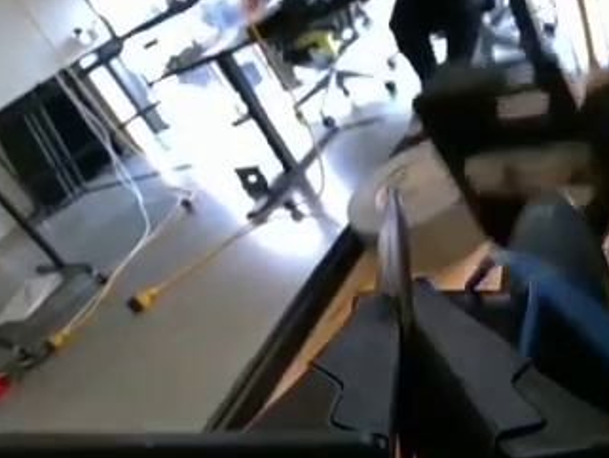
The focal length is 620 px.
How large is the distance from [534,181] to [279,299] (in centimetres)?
213.3

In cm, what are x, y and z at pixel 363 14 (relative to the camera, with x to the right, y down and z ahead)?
(33.8, -121.9, 345.8)

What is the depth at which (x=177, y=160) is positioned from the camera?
4.476m

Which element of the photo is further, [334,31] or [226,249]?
[334,31]

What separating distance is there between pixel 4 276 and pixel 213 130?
5.533 feet

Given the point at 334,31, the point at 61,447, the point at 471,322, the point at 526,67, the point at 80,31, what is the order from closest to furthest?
the point at 61,447, the point at 471,322, the point at 526,67, the point at 334,31, the point at 80,31

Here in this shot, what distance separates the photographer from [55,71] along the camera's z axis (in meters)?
4.044

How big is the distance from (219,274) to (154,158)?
229.7 centimetres

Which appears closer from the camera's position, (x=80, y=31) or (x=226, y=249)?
(x=226, y=249)

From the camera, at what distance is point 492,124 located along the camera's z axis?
0.151 metres

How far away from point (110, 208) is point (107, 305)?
4.939 ft

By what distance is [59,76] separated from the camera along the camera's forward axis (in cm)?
426.0

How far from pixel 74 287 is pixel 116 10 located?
1.936 m

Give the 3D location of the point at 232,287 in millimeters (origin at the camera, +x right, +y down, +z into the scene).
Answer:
(-290, 239, 2524)

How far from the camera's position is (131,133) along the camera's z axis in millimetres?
4675

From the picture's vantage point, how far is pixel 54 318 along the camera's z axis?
3.094 m

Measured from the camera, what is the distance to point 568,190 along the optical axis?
0.148m

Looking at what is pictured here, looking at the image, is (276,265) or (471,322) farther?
(276,265)

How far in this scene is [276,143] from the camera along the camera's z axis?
3.218 m

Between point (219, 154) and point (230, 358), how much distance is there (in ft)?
7.388

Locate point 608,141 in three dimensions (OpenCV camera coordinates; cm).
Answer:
(6.4, -1.8, 12.6)

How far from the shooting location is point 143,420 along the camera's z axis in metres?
2.049

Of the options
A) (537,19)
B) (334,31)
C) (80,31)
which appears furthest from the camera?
(80,31)
